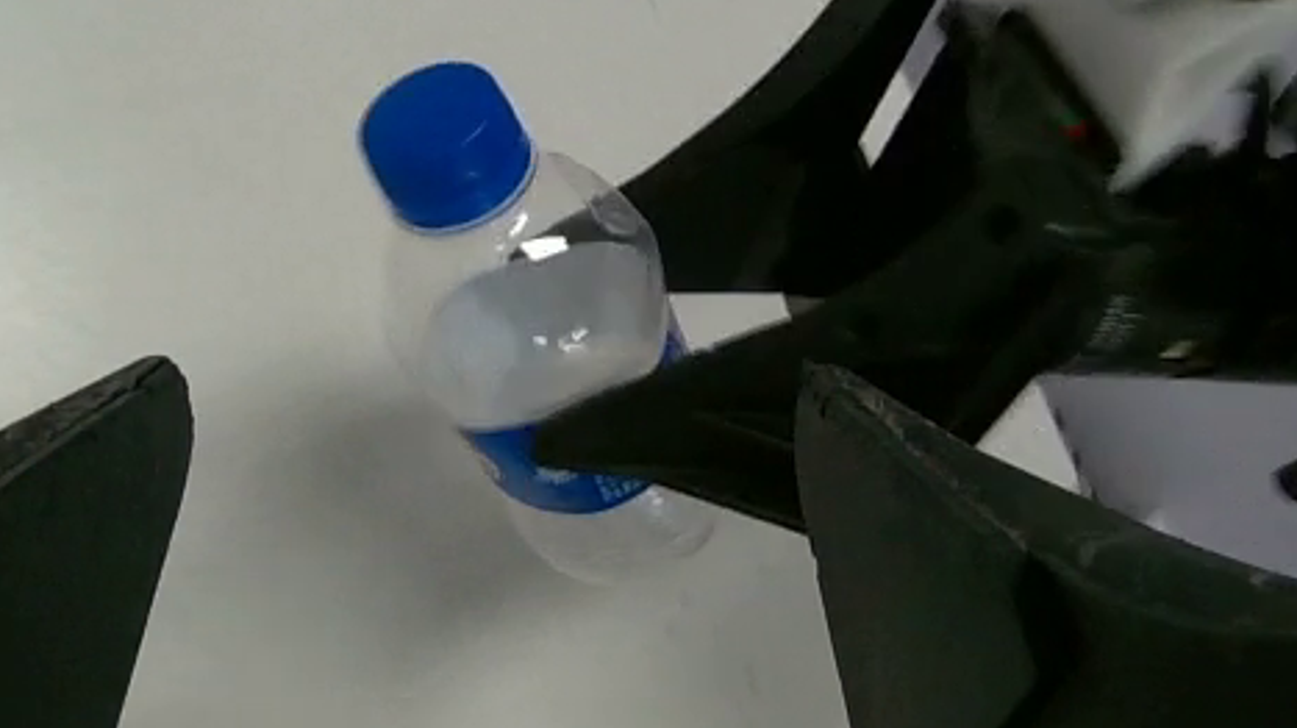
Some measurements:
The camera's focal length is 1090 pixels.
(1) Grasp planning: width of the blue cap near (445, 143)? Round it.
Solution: ~0.03 metres.
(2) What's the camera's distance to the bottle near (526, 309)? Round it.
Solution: ~0.21 metres.
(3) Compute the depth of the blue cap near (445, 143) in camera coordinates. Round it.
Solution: ~0.20 metres.
